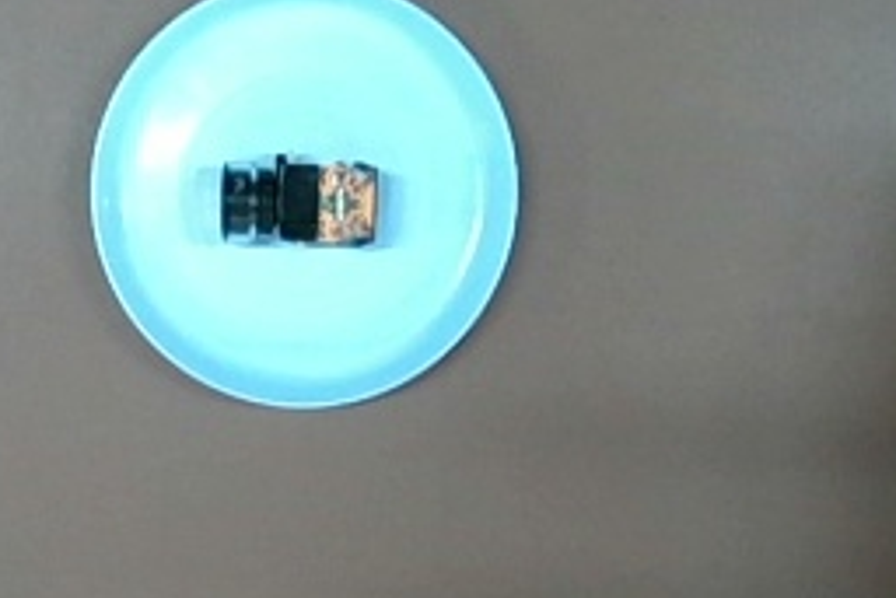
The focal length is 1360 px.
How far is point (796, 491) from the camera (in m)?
0.626
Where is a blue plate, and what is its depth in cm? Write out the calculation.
Location: (309, 68)
Edges: (92, 192), (516, 192)
Apparent size = 516 − 92 = 424 px
Physical size ≈ 18.5 cm
Distance from the camera = focal length × physical size / apparent size = 1360 × 18.5 / 424 = 59.3 cm
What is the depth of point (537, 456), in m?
0.625
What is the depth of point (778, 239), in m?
0.607
